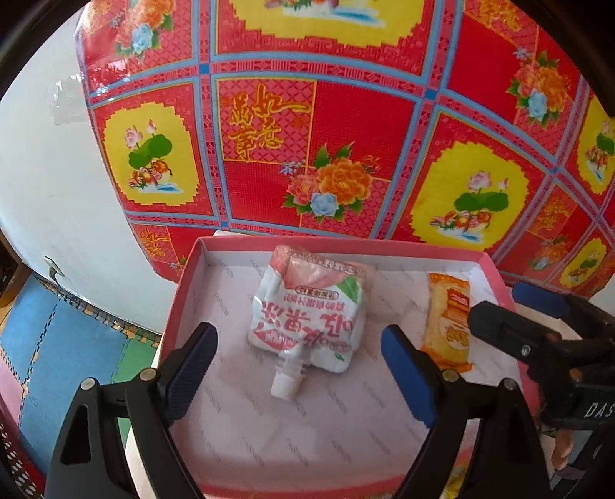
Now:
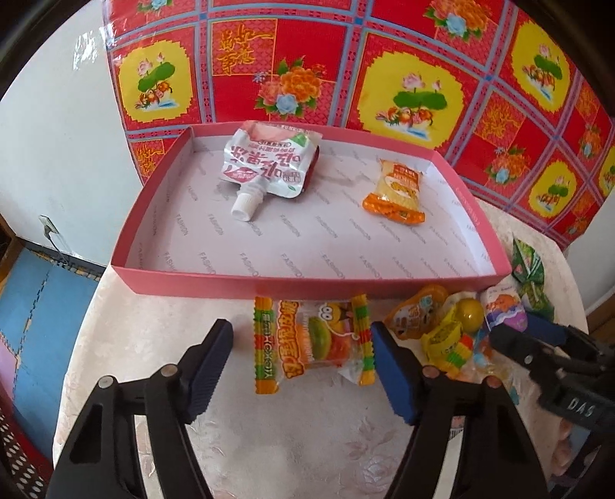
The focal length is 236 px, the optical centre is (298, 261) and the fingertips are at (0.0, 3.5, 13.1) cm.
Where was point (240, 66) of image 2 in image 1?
[262, 151]
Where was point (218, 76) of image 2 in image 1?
[231, 161]
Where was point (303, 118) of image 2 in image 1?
[343, 222]
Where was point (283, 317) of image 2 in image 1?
out of view
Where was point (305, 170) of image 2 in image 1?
[358, 340]
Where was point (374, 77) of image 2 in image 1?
[438, 175]
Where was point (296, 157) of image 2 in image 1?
[347, 323]
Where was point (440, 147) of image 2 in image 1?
[490, 248]
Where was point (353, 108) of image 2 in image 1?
[406, 212]
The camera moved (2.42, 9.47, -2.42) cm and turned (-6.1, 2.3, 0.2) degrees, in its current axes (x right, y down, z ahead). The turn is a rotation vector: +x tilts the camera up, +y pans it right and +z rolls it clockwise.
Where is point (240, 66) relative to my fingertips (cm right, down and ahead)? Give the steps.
Same point in image 1: (262, 151)
Lens distortion: too large to triangulate
Estimated depth ≈ 16.1 cm
Right of the camera ≈ -5.5 cm
Down from the camera ≈ -18.5 cm
From the fingertips = (right, down, depth) - fingertips = (-5.5, -18.5, 16.1) - (0.0, 3.5, 13.1) = (-5.5, -22.0, 3.0) cm
If I closed now, would that point be between the fingertips? no
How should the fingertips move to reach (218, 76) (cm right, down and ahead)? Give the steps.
Same point in image 1: (231, 161)
Lens distortion: too large to triangulate
Estimated depth ≈ 16.9 cm
Right of the camera ≈ -7.9 cm
Down from the camera ≈ -18.4 cm
From the fingertips = (right, down, depth) - fingertips = (-7.9, -18.4, 16.9) - (0.0, 3.5, 13.1) = (-7.9, -21.9, 3.8) cm
If I closed now, would that point be between the fingertips? no
